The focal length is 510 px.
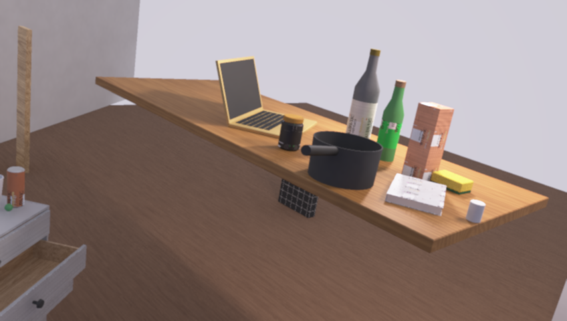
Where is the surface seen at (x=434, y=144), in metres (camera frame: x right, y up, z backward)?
(0.385, 0.042, -1.313)

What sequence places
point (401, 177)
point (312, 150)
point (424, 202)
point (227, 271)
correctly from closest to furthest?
point (312, 150) < point (424, 202) < point (401, 177) < point (227, 271)

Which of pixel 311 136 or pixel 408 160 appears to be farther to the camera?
pixel 311 136

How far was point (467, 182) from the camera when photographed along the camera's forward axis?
1.30 m

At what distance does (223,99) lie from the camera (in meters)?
1.55

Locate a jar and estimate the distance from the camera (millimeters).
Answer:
(291, 132), 1400 millimeters

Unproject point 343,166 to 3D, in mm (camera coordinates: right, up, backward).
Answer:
(137, -14, -1174)

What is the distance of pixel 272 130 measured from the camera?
5.144 ft

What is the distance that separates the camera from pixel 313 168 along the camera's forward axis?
1222 millimetres

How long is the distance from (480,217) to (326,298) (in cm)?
151.5

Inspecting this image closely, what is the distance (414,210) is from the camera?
113.0 cm

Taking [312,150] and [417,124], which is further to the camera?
[417,124]

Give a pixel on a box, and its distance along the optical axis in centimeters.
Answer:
(427, 140), 131.3 centimeters

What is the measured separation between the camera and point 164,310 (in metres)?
2.20

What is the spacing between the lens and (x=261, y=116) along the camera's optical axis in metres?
1.74

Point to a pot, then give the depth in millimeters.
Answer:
(343,161), 1171 millimeters

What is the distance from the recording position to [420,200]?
3.748 feet

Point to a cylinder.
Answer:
(475, 211)

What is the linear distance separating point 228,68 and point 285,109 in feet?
1.44

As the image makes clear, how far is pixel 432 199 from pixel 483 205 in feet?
0.36

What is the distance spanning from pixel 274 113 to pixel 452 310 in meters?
1.50
